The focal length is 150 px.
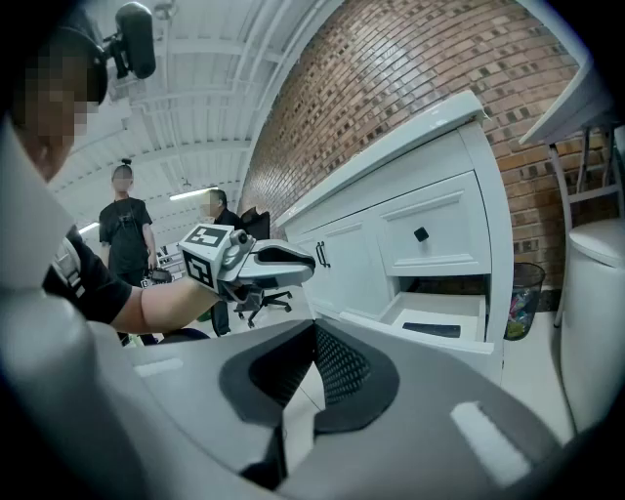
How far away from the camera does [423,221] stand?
0.308m

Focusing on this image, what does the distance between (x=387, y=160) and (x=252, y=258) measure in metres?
0.384

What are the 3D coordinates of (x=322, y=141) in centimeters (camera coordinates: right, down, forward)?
(7.5, -88.5, 106.7)

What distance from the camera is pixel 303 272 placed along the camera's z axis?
19.2cm

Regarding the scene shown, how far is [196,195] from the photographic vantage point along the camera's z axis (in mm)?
3498

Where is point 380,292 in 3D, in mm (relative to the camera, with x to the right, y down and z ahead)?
(227, 152, 467)

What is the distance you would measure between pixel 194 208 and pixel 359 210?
542.6 centimetres

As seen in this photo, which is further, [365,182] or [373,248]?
[373,248]

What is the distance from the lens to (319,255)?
0.697m

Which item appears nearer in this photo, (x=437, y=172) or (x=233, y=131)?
(x=437, y=172)

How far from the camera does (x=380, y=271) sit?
0.449 m

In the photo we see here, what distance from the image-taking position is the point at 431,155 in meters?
0.244

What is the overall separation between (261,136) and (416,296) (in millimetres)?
2906

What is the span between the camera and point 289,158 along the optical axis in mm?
1541

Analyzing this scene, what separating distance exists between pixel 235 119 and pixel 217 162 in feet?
4.132

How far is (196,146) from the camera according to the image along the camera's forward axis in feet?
7.140

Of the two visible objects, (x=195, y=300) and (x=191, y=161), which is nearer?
(x=195, y=300)
